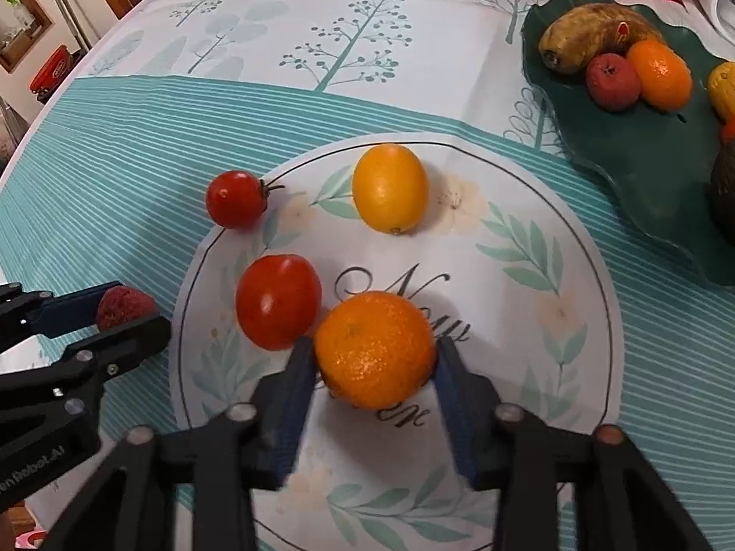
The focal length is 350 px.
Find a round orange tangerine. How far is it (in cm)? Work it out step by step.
Position in the image: (374, 349)
Endpoints: (323, 376), (429, 323)
Size in the image = sqrt((429 - 323)^2 + (376 - 323)^2) = 119 px
True size ≈ 3.7 cm
Depth = focal length * true size / size in the image = 350 * 3.7 / 119 = 10.9 cm
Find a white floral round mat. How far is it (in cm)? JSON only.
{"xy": [562, 318], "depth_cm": 12.8}
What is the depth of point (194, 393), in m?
0.135
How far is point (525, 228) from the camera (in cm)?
14.4
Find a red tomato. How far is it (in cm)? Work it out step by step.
Position in the image: (279, 301)
Endpoints: (278, 254), (278, 350)
Size in the image = 350 - 254 = 96 px
True size ≈ 3.6 cm
Depth = focal length * true size / size in the image = 350 * 3.6 / 96 = 13.1 cm
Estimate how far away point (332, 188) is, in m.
0.164
